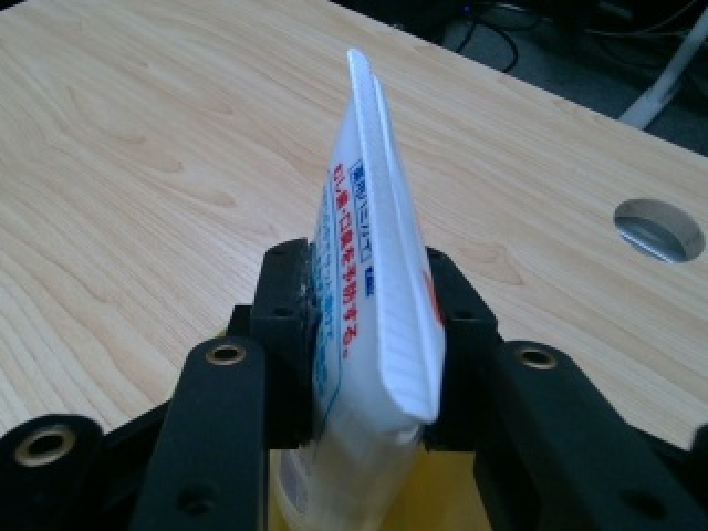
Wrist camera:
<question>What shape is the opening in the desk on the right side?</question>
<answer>Round</answer>
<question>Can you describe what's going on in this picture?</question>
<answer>A black gripper is holding a white tube with red and blue Japanese writing above a light wood-grain desk. The desk has a hole in its surface on the right. Beyond the desk's far edge there are dark cables and a pale metal leg in a dim area.</answer>
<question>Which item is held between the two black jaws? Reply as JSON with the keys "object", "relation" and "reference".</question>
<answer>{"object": "white tube", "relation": "between", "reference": "black gripper jaws"}</answer>
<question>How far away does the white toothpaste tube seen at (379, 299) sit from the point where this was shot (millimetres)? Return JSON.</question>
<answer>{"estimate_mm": 69}</answer>
